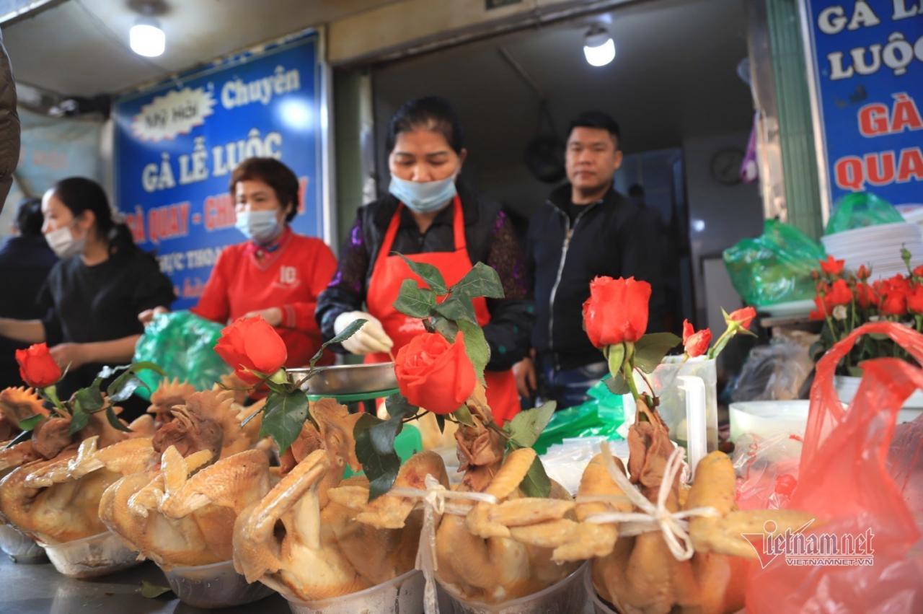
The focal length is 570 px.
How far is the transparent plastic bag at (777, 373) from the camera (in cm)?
210.4
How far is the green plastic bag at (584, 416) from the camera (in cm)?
137.3
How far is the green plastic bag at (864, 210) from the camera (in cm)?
233.8
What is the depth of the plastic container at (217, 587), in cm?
85.8
